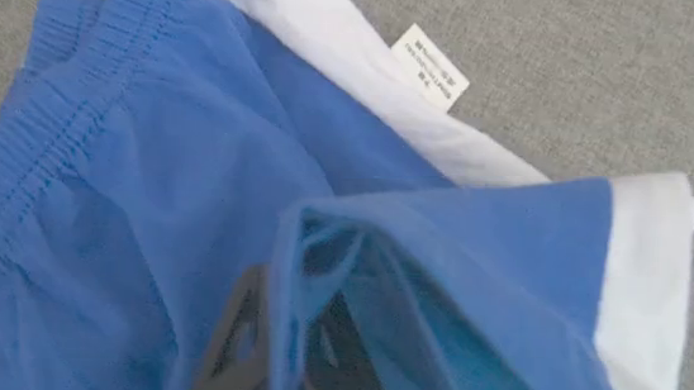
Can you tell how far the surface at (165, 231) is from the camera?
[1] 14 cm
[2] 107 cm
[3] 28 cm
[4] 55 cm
1
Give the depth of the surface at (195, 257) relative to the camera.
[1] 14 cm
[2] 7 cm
1
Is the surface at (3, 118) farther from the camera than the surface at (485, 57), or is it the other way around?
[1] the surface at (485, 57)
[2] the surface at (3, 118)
1
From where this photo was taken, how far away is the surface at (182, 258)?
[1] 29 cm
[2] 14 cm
2
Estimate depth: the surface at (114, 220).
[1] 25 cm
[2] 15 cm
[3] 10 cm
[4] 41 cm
2
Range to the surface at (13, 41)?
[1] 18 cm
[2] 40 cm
1
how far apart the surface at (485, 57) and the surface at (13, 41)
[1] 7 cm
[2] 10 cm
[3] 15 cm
3
